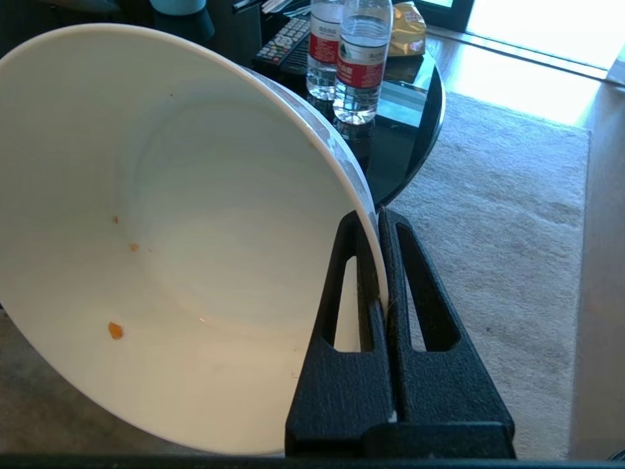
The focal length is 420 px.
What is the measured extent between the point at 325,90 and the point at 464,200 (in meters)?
0.675

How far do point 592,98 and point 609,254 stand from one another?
78.3 centimetres

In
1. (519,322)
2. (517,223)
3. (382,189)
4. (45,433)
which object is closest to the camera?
(382,189)

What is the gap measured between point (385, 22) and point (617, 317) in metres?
0.861

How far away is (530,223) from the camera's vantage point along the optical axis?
42.93 inches

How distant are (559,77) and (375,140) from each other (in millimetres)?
1429

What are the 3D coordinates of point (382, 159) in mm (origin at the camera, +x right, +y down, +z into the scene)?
(96, -101, 567)

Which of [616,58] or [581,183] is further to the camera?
[616,58]

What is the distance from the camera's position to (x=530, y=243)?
104.3cm

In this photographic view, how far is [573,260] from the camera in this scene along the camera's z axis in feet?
3.310

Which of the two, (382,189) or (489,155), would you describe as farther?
(489,155)

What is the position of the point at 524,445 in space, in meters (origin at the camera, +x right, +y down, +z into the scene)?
(0.388, 0.387, 0.732)

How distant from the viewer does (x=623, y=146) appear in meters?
1.312

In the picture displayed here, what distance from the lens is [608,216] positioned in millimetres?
1109

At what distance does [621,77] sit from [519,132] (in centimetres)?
60.1

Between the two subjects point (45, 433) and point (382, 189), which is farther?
point (45, 433)

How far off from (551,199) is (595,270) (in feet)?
0.806

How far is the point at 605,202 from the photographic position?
3.749 ft

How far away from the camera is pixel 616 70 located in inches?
60.14

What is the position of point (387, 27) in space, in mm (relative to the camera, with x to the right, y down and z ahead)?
(92, -255, 511)

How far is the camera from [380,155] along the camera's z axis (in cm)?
57.4

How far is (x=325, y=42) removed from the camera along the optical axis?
0.576 metres

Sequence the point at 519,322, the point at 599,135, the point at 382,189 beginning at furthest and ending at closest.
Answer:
the point at 599,135
the point at 519,322
the point at 382,189
